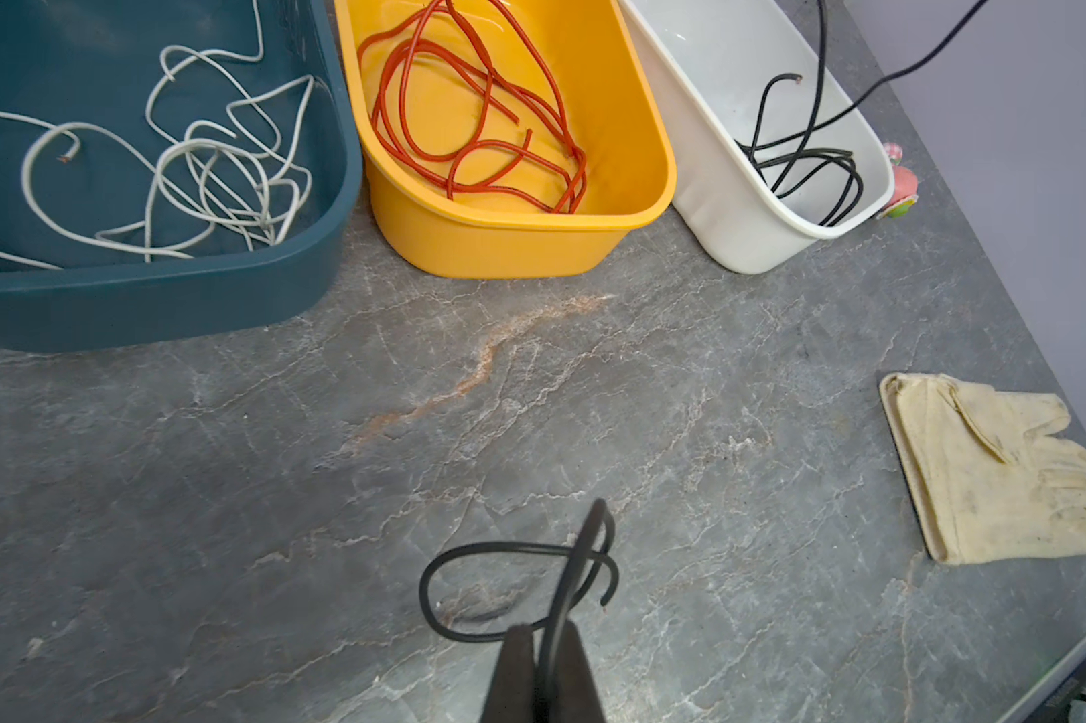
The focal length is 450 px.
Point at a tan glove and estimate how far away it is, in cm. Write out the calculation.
Location: (1007, 492)
Endpoints: (993, 389), (1006, 558)
Apparent span = sqrt((1006 - 993)^2 + (558 - 389)^2) = 169 px
True span: about 13.3 cm
Depth = focal length * true span / apparent span = 450 * 13.3 / 169 = 35.4 cm
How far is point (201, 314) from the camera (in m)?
0.17
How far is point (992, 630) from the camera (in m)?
0.31
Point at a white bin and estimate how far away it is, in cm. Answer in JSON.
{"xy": [712, 48], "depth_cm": 39.3}
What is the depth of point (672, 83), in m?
0.28
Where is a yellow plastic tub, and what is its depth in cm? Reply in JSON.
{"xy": [476, 235], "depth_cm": 20.3}
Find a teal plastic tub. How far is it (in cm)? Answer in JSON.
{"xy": [60, 59], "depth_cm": 21.1}
